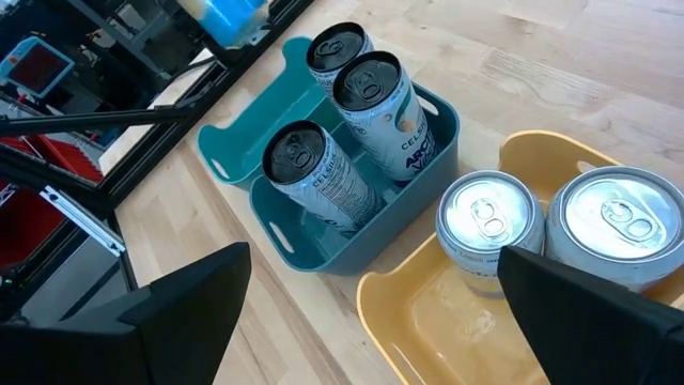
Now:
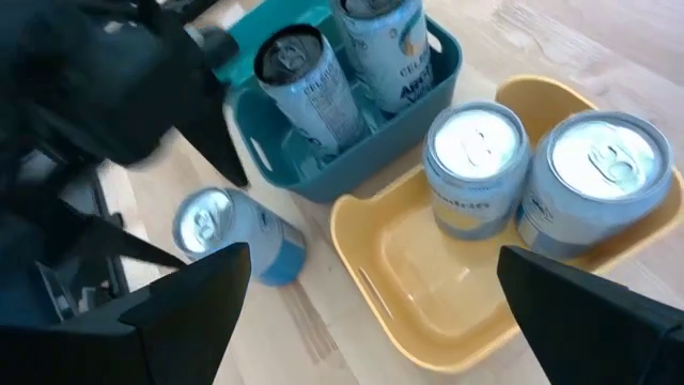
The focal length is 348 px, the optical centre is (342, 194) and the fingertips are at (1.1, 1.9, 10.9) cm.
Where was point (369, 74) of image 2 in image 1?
[372, 150]
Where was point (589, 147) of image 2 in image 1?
[601, 206]
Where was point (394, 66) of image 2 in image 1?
[395, 143]
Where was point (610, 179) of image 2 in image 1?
[631, 238]
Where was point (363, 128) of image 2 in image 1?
[376, 200]
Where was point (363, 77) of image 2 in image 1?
[368, 150]
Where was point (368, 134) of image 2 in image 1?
[381, 205]
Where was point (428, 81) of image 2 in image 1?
[430, 148]
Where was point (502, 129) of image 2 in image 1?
[510, 197]
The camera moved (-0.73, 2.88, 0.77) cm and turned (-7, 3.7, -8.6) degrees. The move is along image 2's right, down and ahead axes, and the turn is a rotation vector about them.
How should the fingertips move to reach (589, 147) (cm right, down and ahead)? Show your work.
Match in image 1: (601, 206)
Lens distortion: small
Corrected for the turn = (601, 206) rotated by (7, -3.7, 8.6) degrees = (566, 199)
Shift in y = 199 - 147 = 52 px
Pixels from centre = 199 - 194 = 5 px
Depth = (focal length * move down - pixels from centre * move ahead) / shift = (348 * 2.88 - 5 * 0.77) / 52 = (1002.24 - 3.85) / 52 = 998.39 / 52 = 19.2 cm
Right of the camera ~ 13.8 cm
Down from the camera ~ -2.7 cm
From the fingertips = (right, down, depth) - fingertips = (13.8, -2.7, 19.2) - (1.1, 1.9, 10.9) = (12.7, -4.6, 8.3) cm
Between the fingers? no
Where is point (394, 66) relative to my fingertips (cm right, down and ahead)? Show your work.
Match in image 1: (395, 143)
Lens distortion: small
Corrected for the turn = (395, 143) rotated by (7, -3.7, 8.6) degrees = (384, 106)
Shift in y = 106 - 66 = 40 px
Pixels from centre = 106 - 194 = -88 px
Depth = (focal length * move down - pixels from centre * move ahead) / shift = (348 * 2.88 - (-88) * 0.77) / 40 = (1002.24 - (-67.76)) / 40 = 1070 / 40 = 26.8 cm
Right of the camera = (x - centre x) * depth / focal length = (394 - 342) * 26.8 / 348 = 4.0 cm
Down from the camera = (y - centre y) * depth / focal length = (66 - 194) * 26.8 / 348 = -9.9 cm
From the fingertips = (right, down, depth) - fingertips = (4.0, -9.9, 26.8) - (1.1, 1.9, 10.9) = (2.9, -11.8, 15.9) cm
Between the fingers? no
